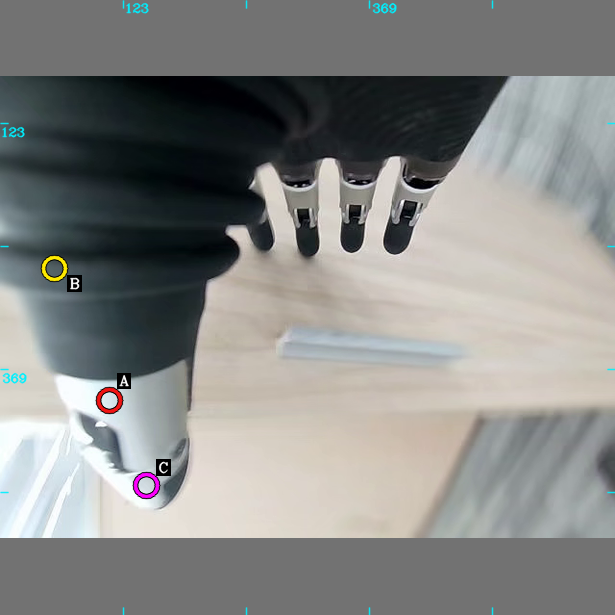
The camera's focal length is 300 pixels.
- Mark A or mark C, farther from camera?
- mark C
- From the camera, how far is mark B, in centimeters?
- 6.5 cm
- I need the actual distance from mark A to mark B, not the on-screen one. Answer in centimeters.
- 3.9 cm
